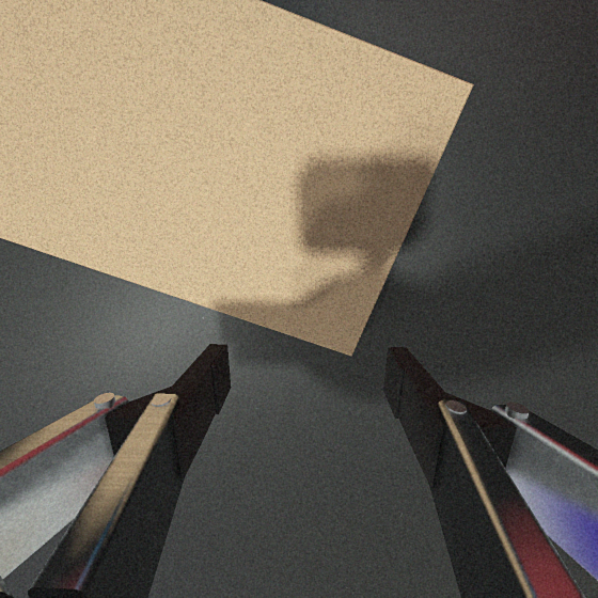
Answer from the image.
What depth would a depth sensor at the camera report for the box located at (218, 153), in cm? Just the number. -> 13.2
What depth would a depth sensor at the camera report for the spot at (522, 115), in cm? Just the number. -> 14.0
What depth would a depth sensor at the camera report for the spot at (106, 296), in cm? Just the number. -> 17.9
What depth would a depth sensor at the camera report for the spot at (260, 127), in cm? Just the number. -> 12.8
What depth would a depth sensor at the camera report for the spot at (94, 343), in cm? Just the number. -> 18.9
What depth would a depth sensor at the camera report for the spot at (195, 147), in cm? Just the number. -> 13.2
